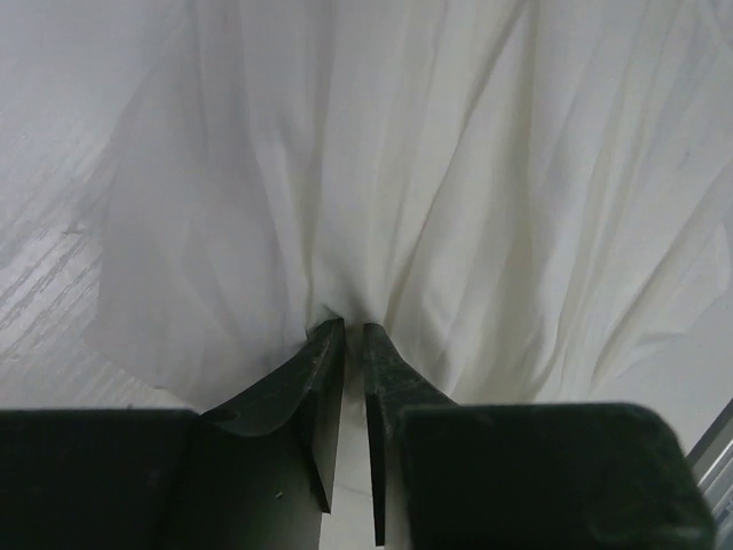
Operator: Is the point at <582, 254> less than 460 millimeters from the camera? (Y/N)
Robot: Y
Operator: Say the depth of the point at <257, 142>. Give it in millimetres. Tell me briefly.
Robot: The depth is 132 millimeters.
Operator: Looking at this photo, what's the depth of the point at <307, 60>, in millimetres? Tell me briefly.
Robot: 128 millimeters, roughly.
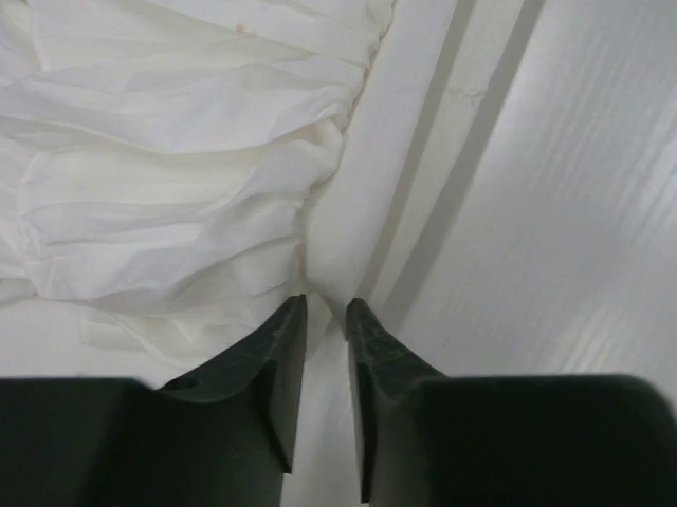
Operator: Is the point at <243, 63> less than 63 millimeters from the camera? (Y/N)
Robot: N
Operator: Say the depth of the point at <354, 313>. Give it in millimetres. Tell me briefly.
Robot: The depth is 151 millimeters.
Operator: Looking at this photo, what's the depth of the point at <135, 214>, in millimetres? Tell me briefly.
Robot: 162 millimeters, roughly.
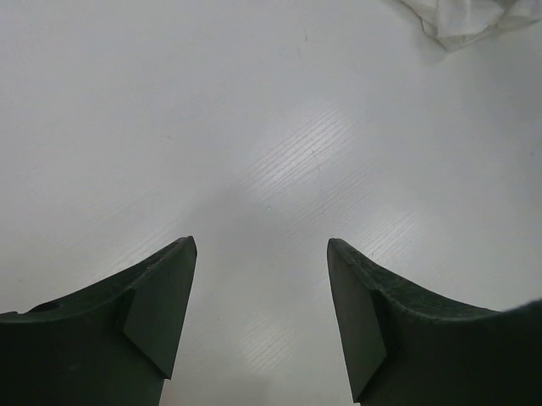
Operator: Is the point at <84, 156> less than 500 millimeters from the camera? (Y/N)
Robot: Y
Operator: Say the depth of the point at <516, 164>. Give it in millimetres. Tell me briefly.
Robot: The depth is 393 millimeters.
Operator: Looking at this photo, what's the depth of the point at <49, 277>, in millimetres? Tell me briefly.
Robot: 289 millimeters, roughly.
